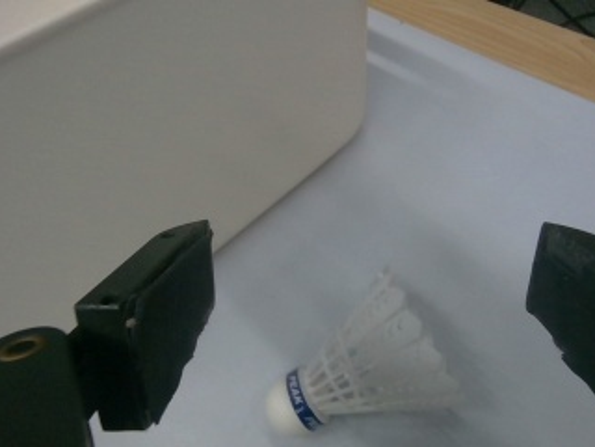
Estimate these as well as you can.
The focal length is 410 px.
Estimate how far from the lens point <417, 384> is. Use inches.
about 5.5in

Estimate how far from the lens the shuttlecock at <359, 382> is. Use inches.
about 5.9in

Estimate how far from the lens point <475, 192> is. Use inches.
about 9.1in

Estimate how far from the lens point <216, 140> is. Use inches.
about 6.8in

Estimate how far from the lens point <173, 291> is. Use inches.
about 3.0in

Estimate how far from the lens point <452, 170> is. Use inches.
about 9.5in

